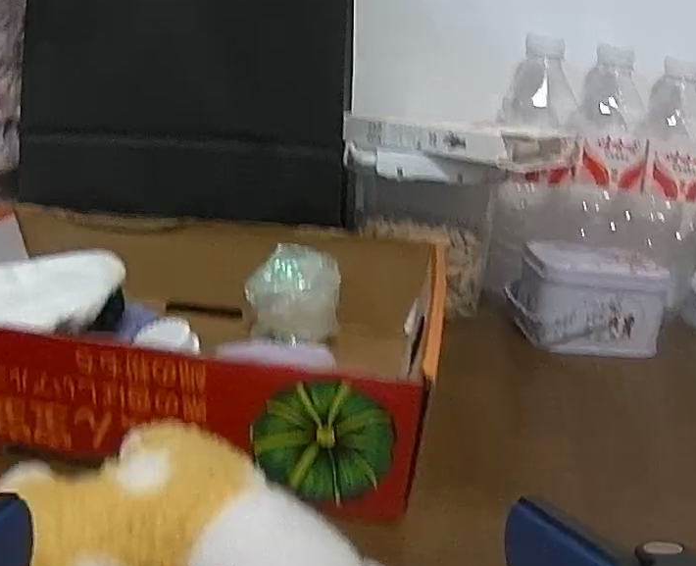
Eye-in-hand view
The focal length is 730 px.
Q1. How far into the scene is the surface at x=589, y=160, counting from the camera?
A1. Somewhere near 55.9 centimeters.

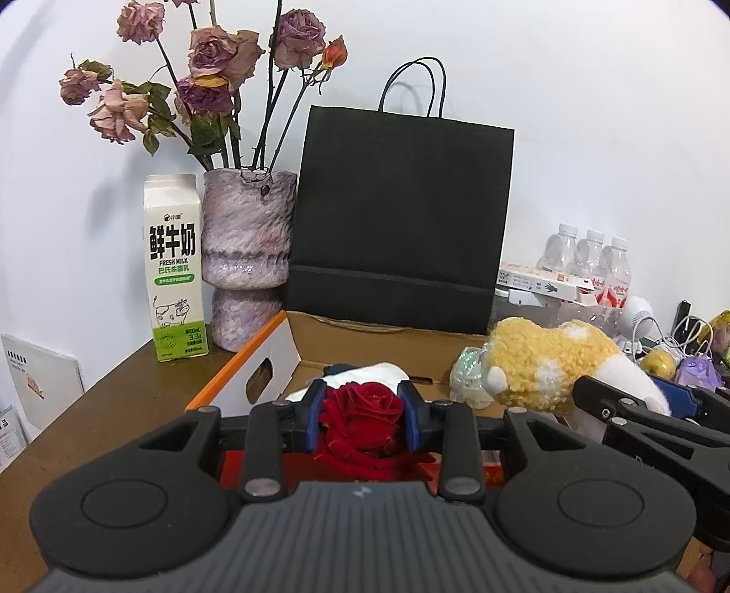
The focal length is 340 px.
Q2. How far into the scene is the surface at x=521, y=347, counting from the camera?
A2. Somewhere near 17.5 centimeters.

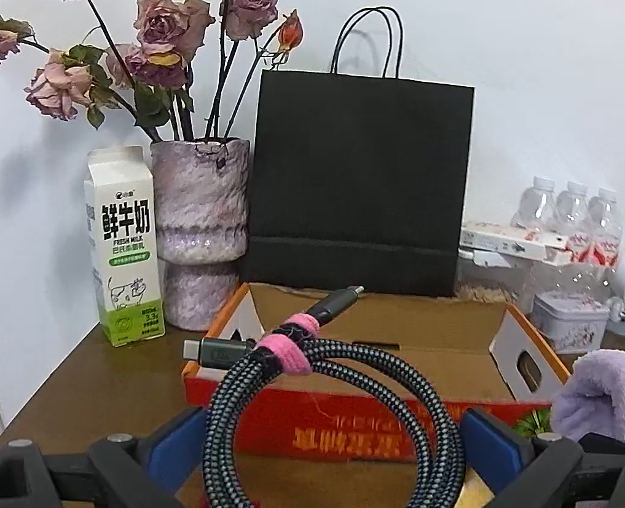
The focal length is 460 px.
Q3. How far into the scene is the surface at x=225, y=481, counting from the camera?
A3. Somewhere near 11.5 centimeters.

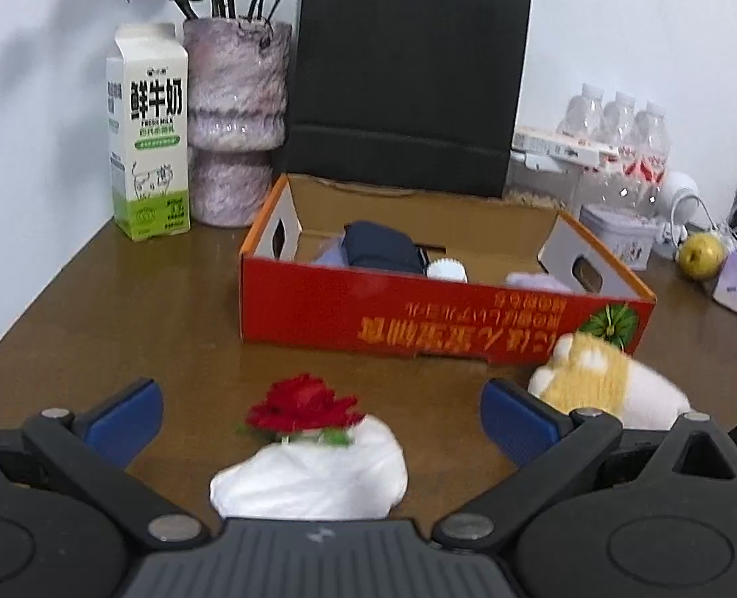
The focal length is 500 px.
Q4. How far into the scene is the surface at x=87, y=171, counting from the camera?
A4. Somewhere near 61.3 centimeters.

